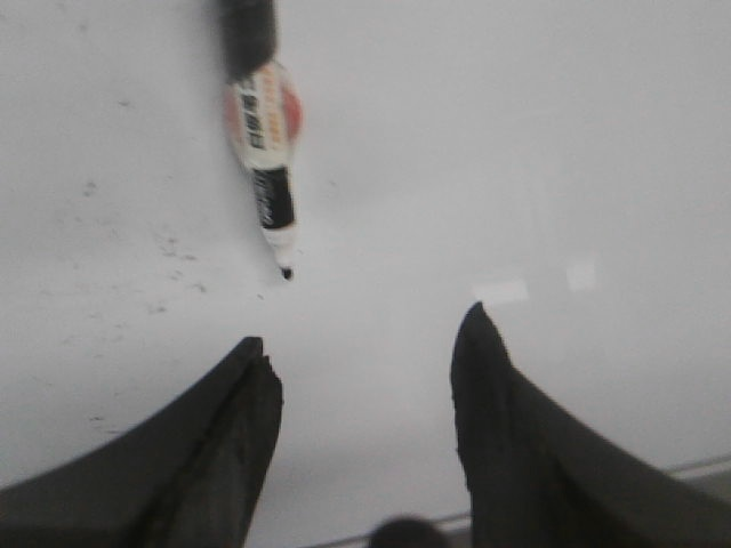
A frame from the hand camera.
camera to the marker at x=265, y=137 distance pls Close to 20.8 cm.
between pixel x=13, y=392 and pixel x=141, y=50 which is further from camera Pixel x=13, y=392 is farther.
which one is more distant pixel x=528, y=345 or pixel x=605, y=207 Pixel x=528, y=345 is further.
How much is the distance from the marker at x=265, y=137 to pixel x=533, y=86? 11.4 cm or so.
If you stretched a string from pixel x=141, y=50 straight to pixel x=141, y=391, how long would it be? About 17.5 cm.
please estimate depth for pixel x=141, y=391 The depth is 29.6 cm.
